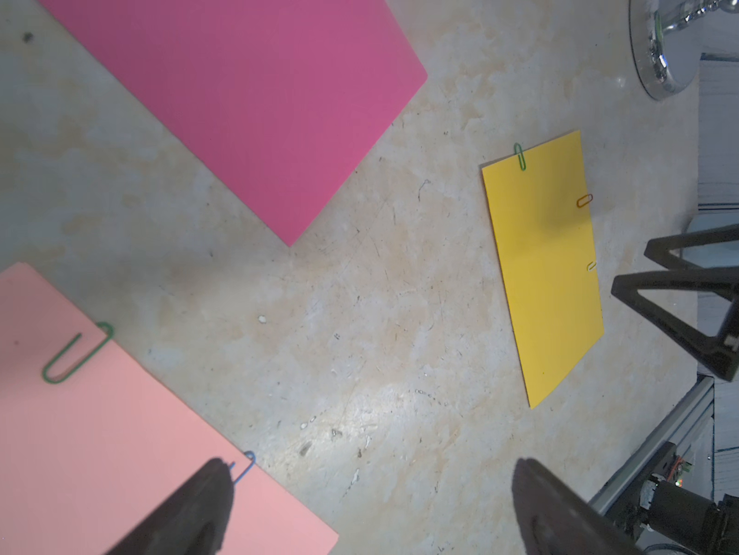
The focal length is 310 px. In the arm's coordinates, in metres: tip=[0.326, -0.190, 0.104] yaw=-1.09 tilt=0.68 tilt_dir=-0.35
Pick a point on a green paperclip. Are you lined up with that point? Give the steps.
Green paperclip: at (105, 326)
Spot straight below the gripper: (282, 388)
Error right in the picture ≈ -0.076 m
Error up in the picture ≈ 0.036 m
Picture right, in the arm's axes = (cos(yaw), sin(yaw)) = (cos(-1.09), sin(-1.09)) = (0.462, -0.887)
Picture up, in the arm's axes = (-sin(yaw), cos(yaw)) = (0.887, 0.462)
Move = error right * picture right + error up * picture up = -0.076 * (0.462, -0.887) + 0.036 * (0.887, 0.462) = (-0.003, 0.084) m
New position = tip + move = (0.326, -0.190) + (-0.003, 0.084) = (0.323, -0.106) m
Distance to move = sqrt((-0.003)^2 + 0.084^2) = 0.084 m
Lined up (within 0.02 m)? 0.084 >= 0.02, so no
